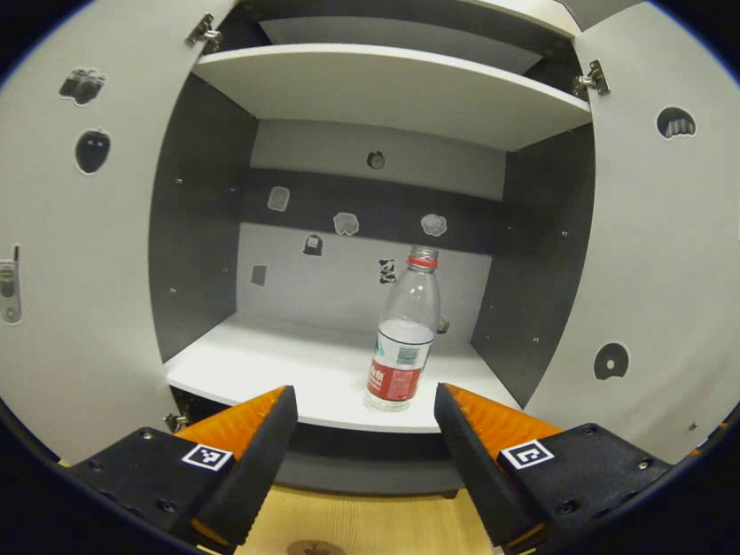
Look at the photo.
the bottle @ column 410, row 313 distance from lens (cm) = 27.5
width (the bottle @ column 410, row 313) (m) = 0.060
